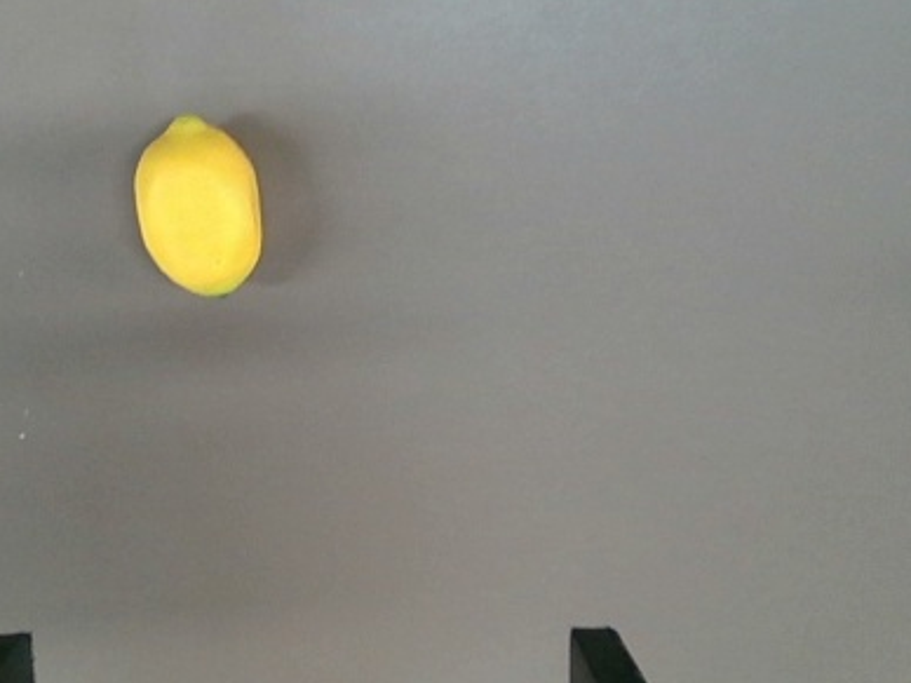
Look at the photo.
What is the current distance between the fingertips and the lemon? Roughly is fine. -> 31 centimeters in a straight line.
